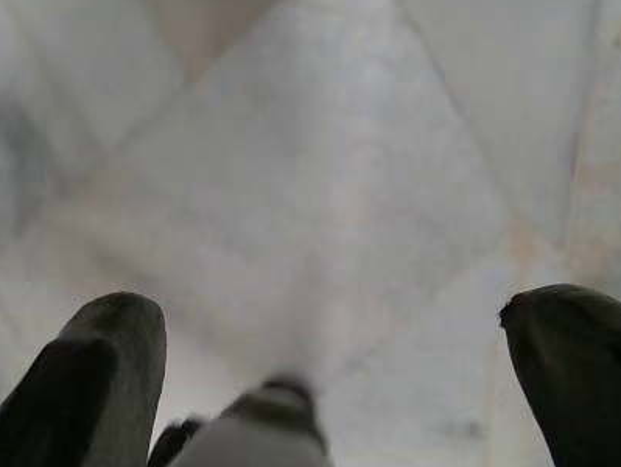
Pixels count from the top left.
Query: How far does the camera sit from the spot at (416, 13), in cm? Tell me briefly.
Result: About 62.9 centimeters.
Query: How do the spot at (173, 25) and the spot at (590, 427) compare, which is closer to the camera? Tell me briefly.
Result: The spot at (590, 427), it seems.
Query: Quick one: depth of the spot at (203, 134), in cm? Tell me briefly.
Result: Roughly 62.6 centimeters.
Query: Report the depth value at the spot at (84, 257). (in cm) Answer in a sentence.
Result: It's roughly 62.7 centimeters from the lens.
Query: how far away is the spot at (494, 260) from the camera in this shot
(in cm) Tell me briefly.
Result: Maybe 63.1 centimeters.
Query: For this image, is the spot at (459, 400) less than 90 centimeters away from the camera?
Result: Yes.
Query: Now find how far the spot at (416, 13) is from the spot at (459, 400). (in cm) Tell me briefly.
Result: Roughly 38.1 centimeters.
